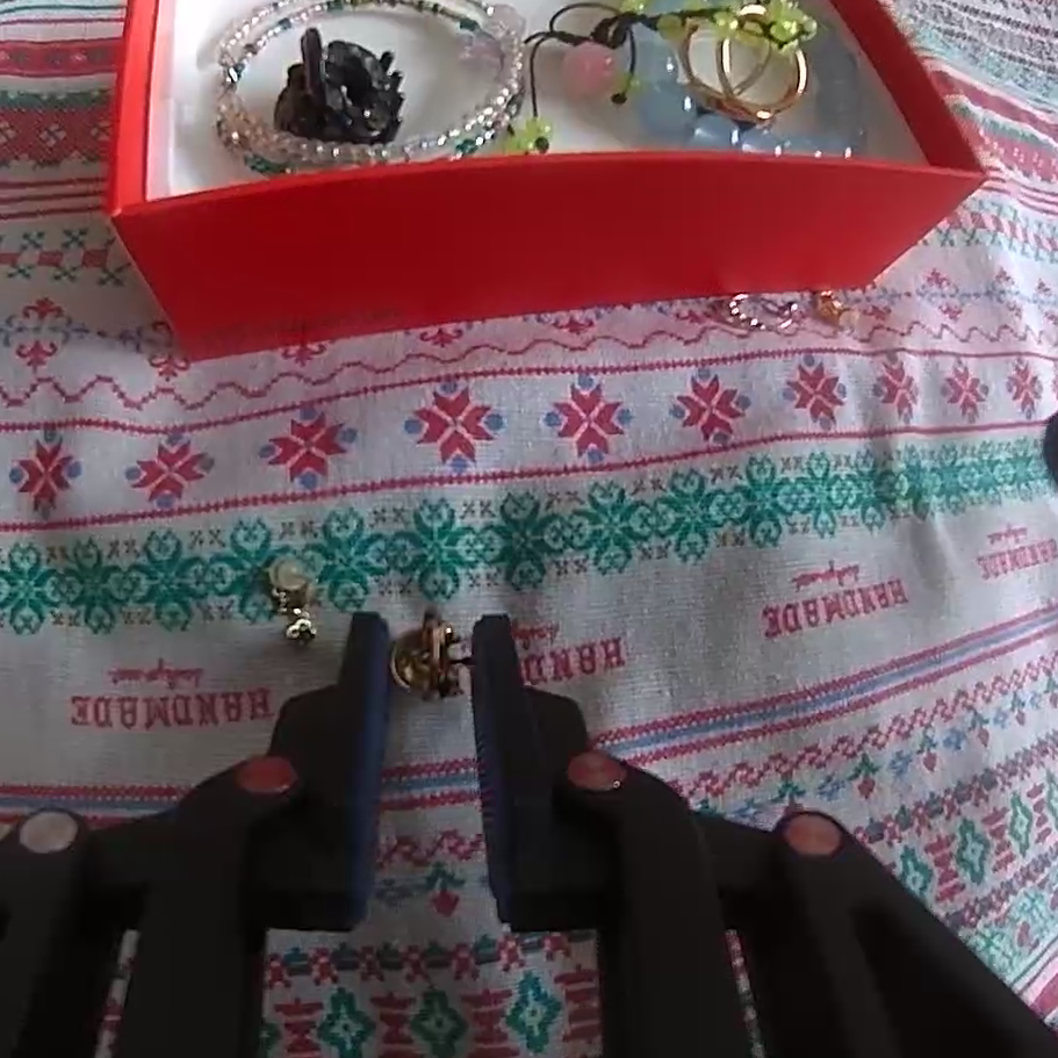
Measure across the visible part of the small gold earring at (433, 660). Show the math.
Actual span ≈ 1.4 cm
Opposite edges: (406, 688), (459, 635)
Span in the image = √((459 − 406)² + (688 − 635)²) = 75 px
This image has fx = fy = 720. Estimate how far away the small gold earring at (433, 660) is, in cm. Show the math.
Depth = focal length × actual span / span in the image = 720 × 1.4 / 75 = 13.4 cm
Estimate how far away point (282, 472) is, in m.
0.137
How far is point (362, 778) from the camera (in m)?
0.081
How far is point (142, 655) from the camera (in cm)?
12.8
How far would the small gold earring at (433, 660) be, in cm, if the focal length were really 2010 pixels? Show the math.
Depth = focal length × actual span / span in the image = 2010 × 1.4 / 75 = 37.5 cm
